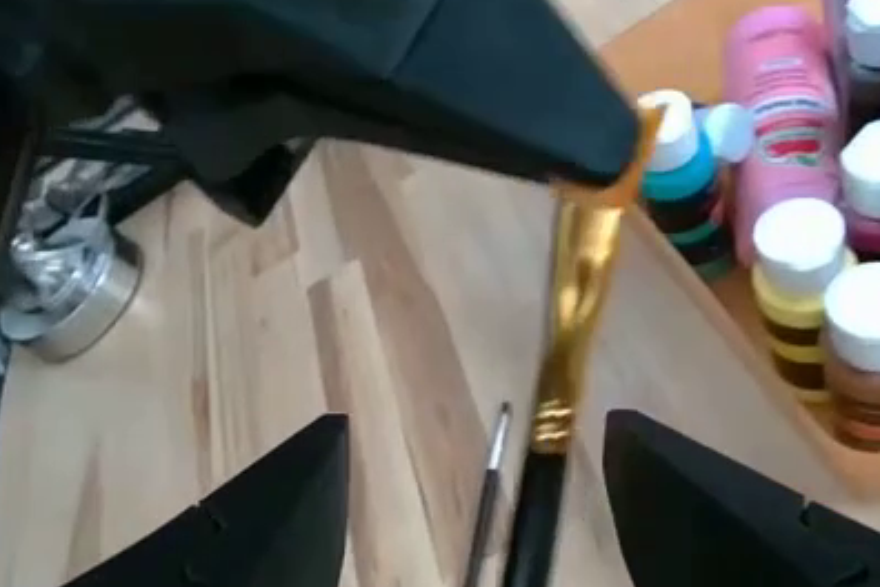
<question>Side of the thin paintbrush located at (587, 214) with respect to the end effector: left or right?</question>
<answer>I'm going with right.</answer>
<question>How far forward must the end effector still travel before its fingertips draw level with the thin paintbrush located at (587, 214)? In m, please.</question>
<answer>0.013 m along the approach axis.</answer>
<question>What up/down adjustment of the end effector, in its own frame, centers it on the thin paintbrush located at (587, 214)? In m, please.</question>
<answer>Move 0.031 m up.</answer>
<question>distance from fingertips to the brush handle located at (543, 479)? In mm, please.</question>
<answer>About 14 mm.</answer>
